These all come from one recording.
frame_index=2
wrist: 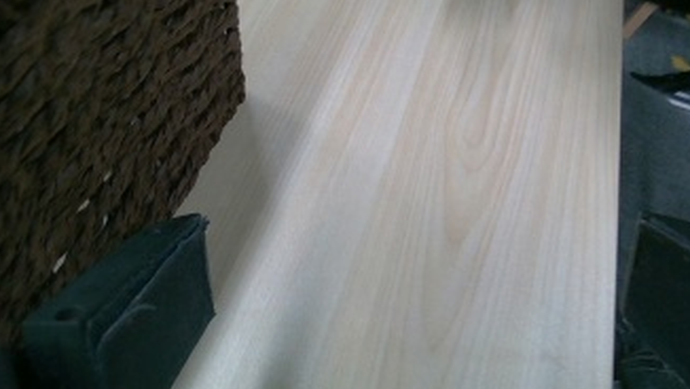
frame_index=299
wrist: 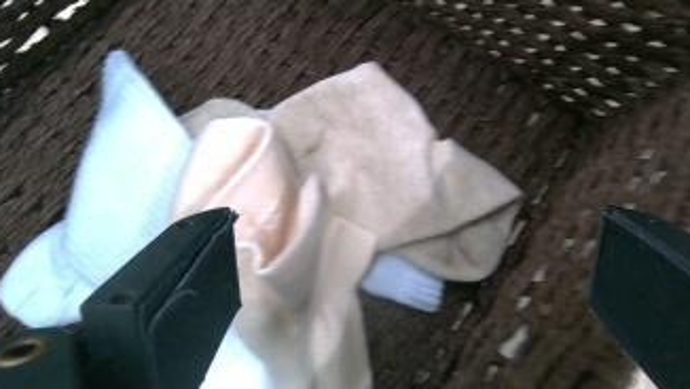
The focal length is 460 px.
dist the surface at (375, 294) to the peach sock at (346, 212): 4 cm
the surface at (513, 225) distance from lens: 22 cm
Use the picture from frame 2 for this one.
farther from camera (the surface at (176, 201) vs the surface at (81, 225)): the surface at (176, 201)
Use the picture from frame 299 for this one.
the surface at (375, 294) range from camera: 21 cm
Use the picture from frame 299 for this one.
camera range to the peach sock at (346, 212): 21 cm
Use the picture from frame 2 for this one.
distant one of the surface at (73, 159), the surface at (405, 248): the surface at (405, 248)
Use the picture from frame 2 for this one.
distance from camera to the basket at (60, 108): 10 cm
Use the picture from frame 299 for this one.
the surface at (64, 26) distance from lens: 23 cm
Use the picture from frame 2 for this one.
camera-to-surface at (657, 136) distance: 30 cm
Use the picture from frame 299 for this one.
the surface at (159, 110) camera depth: 19 cm
